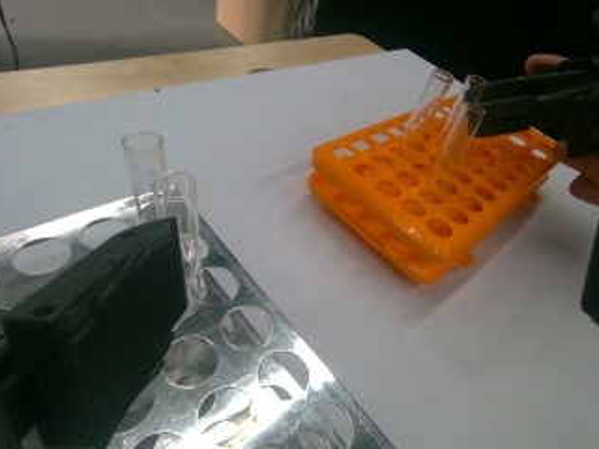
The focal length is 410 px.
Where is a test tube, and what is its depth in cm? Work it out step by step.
Position in the image: (143, 144)
Opposite edges: (129, 177), (161, 172)
Size in pixels = √((161 − 129)² + (177 − 172)²) = 32 px
Real size ≈ 1.3 cm
Distance from the camera = focal length × real size / size in pixels = 410 × 1.3 / 32 = 16.7 cm
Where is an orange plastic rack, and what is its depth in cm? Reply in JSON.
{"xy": [422, 214], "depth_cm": 27.6}
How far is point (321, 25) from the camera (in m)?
1.41
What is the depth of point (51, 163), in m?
0.28
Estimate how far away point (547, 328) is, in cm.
29.1
